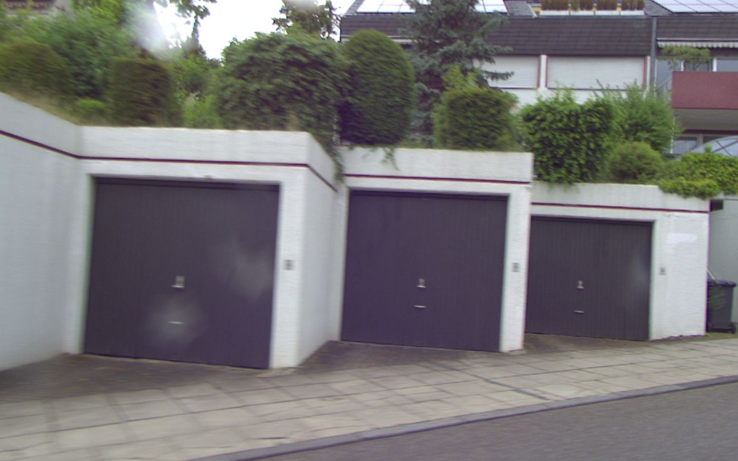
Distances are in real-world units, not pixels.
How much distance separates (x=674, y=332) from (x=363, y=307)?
5.85 m

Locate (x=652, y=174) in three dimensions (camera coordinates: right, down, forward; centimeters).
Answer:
(554, -104, 1202)

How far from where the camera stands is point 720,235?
15248 millimetres

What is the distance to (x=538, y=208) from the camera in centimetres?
1138

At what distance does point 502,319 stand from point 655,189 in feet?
14.8

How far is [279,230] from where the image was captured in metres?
6.99

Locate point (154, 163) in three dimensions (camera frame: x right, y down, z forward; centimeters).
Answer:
(-260, -78, 720)

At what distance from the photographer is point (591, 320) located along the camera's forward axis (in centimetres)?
1131

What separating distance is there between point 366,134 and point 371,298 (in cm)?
247

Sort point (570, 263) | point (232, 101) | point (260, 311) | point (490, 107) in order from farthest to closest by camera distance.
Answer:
point (570, 263)
point (490, 107)
point (232, 101)
point (260, 311)

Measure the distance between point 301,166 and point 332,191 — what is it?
2.12m

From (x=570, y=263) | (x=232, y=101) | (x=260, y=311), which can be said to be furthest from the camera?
(x=570, y=263)

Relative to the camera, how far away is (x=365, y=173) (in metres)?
9.18

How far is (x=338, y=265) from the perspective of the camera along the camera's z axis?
922 cm

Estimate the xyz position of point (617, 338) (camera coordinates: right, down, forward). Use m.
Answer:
(4.09, 1.71, 10.03)

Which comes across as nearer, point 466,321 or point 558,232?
point 466,321

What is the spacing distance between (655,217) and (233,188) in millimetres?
7920

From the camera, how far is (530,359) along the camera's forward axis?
7.58 m

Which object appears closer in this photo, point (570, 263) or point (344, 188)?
point (344, 188)

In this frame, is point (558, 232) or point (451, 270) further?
point (558, 232)

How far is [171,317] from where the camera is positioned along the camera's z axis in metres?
7.26

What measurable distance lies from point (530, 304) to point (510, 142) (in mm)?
3143

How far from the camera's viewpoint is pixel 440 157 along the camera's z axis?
908cm
